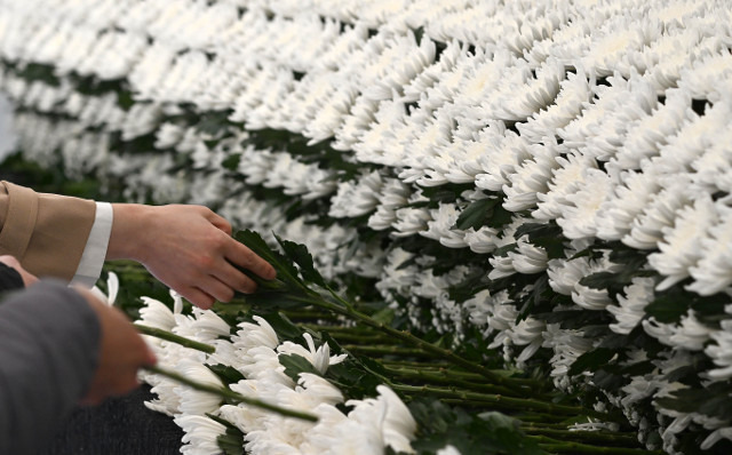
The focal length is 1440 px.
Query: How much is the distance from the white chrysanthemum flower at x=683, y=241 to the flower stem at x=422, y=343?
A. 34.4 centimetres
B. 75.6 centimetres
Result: A
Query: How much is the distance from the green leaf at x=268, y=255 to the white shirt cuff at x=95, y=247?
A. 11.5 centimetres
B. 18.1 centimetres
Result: B
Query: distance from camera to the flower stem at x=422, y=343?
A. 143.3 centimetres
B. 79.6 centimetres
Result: A
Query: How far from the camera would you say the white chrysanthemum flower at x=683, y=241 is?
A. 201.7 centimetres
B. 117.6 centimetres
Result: B
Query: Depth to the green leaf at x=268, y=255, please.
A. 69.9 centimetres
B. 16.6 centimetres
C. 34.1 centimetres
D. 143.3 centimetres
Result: D
